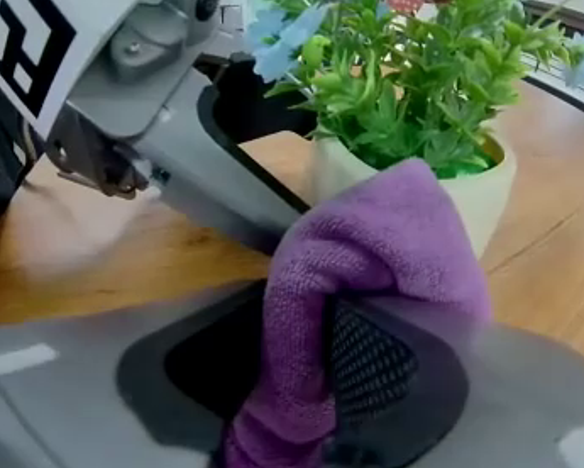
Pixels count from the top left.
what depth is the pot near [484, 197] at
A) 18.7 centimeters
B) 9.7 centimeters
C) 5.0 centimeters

B

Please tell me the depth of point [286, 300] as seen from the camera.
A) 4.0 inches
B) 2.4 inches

A

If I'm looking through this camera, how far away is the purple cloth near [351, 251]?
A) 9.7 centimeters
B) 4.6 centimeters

A

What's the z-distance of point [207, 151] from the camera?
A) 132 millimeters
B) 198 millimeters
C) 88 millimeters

C

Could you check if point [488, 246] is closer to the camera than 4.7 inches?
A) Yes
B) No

B

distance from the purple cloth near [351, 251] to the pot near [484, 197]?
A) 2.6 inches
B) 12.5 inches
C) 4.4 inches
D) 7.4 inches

A

